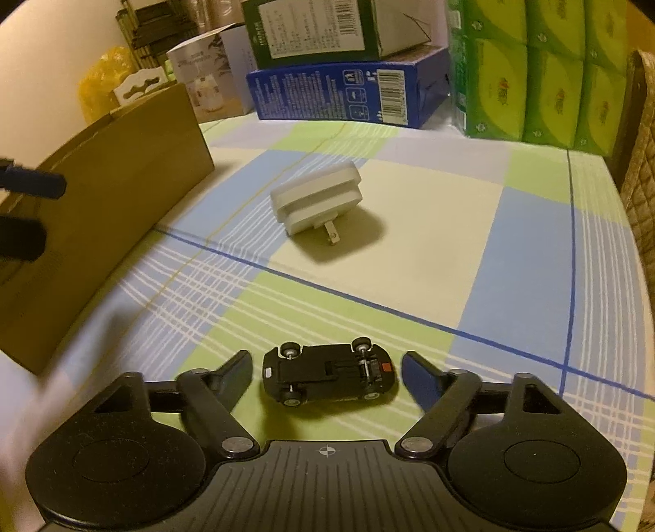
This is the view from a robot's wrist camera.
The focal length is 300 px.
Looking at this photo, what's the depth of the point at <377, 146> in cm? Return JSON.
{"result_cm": 32.6}
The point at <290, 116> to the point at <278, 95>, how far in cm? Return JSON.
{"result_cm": 4.1}
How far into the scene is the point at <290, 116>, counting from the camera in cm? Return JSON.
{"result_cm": 42.7}
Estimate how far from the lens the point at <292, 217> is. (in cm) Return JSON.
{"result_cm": 20.0}
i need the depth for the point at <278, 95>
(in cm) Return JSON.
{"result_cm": 40.6}
